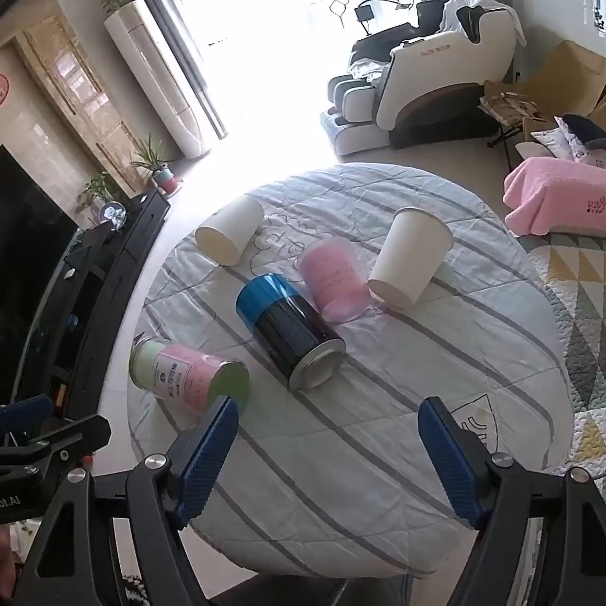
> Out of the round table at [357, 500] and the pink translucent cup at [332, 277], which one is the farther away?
pink translucent cup
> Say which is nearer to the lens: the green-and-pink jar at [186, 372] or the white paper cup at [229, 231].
green-and-pink jar
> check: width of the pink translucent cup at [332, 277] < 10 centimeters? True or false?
True
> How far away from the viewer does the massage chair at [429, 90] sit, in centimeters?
115.7
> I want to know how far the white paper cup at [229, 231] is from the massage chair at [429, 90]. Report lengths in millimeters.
1532
